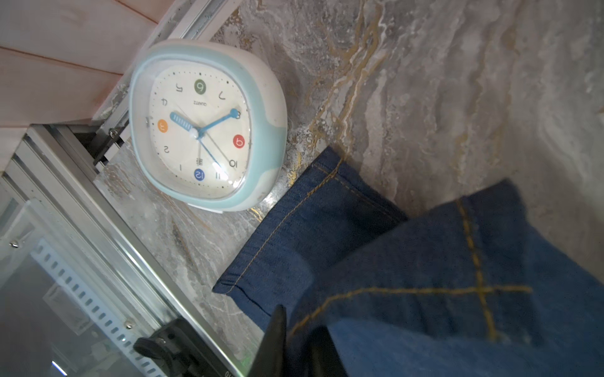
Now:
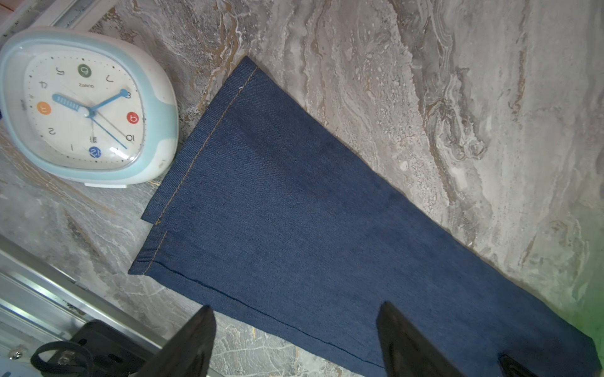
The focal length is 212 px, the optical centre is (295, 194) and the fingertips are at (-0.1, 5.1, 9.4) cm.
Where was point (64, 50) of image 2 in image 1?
[184, 64]
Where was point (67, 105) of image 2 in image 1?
[181, 124]
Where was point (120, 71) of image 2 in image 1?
[234, 87]
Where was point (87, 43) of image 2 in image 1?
[205, 56]
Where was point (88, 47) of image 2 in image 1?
[205, 61]
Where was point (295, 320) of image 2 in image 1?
out of view
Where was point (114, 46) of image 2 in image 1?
[231, 57]
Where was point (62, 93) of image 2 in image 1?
[178, 112]
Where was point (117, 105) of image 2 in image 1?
[225, 126]
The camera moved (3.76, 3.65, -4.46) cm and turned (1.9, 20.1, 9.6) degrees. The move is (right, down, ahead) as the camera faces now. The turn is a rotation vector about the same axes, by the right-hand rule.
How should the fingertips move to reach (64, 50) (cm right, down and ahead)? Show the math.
Same point in image 1: (184, 64)
Lens distortion: small
With the camera's turn undone = (184, 64) rotated by (-1.9, -20.1, -9.6) degrees = (36, 66)
Shift in x = 36 - 64 = -28 px
Pixels from centre = 36 - 295 = -259 px
Depth = (focal length * move right - pixels from centre * move ahead) / shift = (212 * 3.76 - (-259) * (-4.46)) / (-28) = (797.12 - 1155.14) / (-28) = -358.02 / (-28) = 12.8 cm
Right of the camera: about -14.0 cm
Down from the camera: about -8.3 cm
Offset = (right, down, depth) - fingertips = (-14.0, -8.3, 12.8) - (-0.1, 5.1, 9.4) = (-13.9, -13.4, 3.4) cm
Between the fingers? no
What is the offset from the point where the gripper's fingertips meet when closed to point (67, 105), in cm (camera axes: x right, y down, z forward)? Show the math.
Same point in image 1: (181, 124)
Lens distortion: small
With the camera's turn undone = (181, 124) rotated by (-1.9, -20.1, -9.6) degrees = (44, 144)
Shift in y = 144 - 105 = 39 px
Pixels from centre = 144 - 194 = -50 px
Depth = (focal length * move down - pixels from centre * move ahead) / shift = (212 * 3.65 - (-50) * (-4.46)) / 39 = (773.8 - 223) / 39 = 550.8 / 39 = 14.1 cm
Right of the camera: about -15.2 cm
Down from the camera: about -5.6 cm
Offset = (right, down, depth) - fingertips = (-15.2, -5.6, 14.1) - (-0.1, 5.1, 9.4) = (-15.1, -10.7, 4.7) cm
Between the fingers? no
